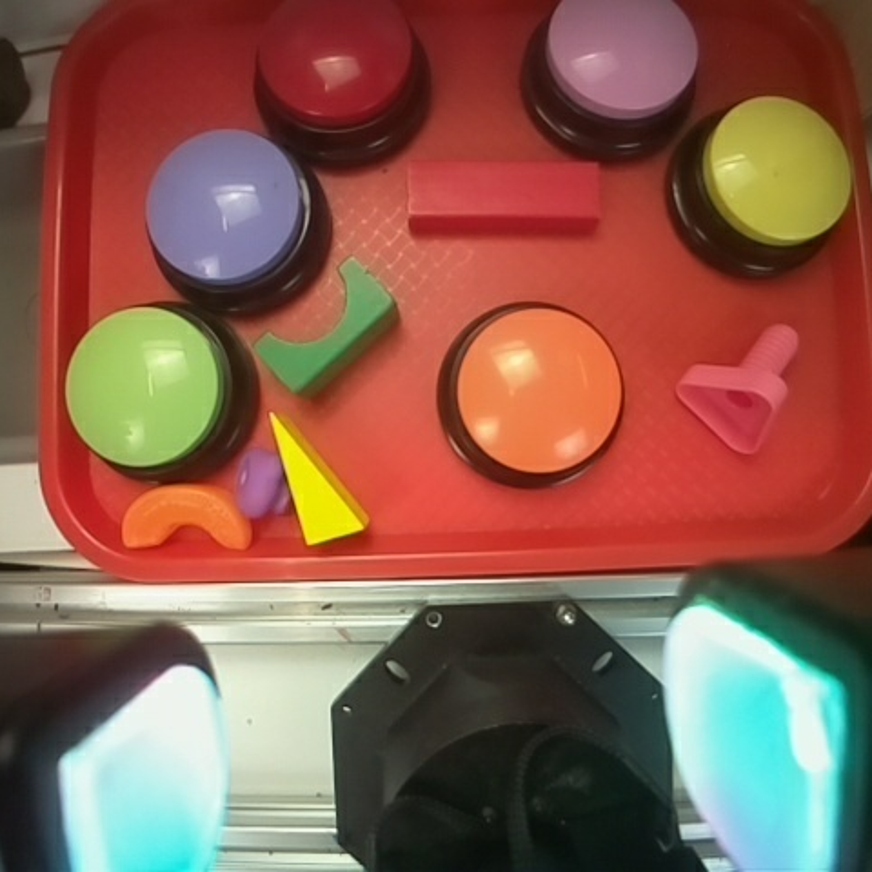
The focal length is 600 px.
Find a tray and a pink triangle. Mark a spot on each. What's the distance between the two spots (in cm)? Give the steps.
Tray: pixel (842, 364), depth ≈ 29.4 cm
Pink triangle: pixel (733, 398), depth ≈ 27.5 cm
Gap across the image ≈ 7.0 cm
Depth gap = 29.4 - 27.5 = 1.9 cm
Total distance = √(gap across the image² + depth gap²) = √(7.0² + 1.9²) = 7.3 cm
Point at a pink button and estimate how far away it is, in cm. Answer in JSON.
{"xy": [622, 55], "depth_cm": 27.0}
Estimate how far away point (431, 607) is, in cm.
27.2
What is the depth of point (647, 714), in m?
0.26
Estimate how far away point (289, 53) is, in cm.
27.4
